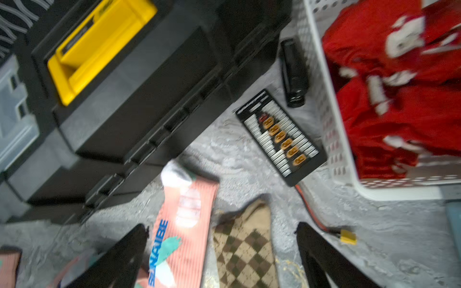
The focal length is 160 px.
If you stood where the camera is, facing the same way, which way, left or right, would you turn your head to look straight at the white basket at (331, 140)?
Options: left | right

right

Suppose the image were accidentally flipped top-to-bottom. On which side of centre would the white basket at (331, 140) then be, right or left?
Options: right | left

right

